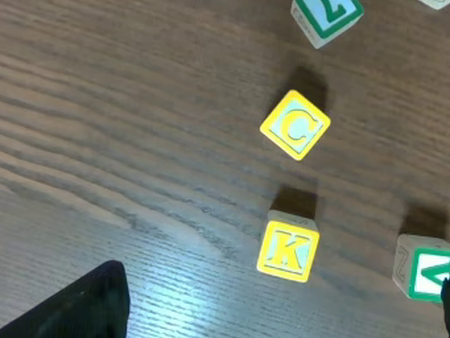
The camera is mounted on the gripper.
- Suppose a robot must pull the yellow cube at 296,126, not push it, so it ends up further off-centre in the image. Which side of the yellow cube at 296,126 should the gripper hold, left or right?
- right
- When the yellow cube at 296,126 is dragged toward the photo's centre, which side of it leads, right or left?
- left
